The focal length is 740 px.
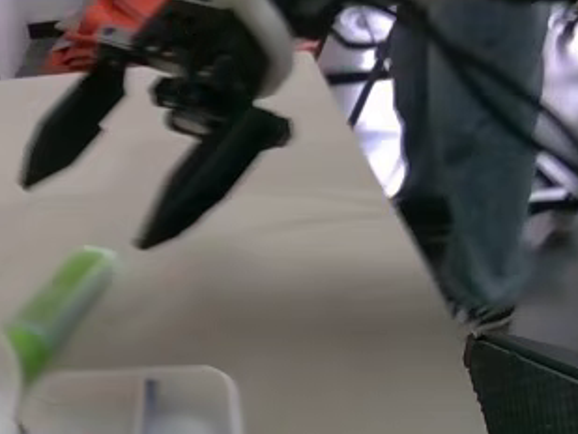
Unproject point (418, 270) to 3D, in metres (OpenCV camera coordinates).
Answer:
(0.064, 0.028, 0.386)

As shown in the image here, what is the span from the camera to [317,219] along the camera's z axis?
1.411ft

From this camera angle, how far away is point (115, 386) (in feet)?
0.978

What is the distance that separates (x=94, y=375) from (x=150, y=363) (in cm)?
2.5

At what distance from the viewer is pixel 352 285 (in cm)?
37.3

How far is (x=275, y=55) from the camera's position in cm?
31.8

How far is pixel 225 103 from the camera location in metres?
0.325

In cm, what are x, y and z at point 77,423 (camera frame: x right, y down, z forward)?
(-8.4, 8.2, 27.7)

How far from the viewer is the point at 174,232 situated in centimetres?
29.1

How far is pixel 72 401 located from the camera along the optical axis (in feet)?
0.947

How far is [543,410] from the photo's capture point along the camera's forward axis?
0.087 metres

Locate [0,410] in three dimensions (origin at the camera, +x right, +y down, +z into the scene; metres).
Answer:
(-0.114, 0.076, 0.272)

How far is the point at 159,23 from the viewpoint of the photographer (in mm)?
326

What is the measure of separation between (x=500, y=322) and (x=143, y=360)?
1.384 meters
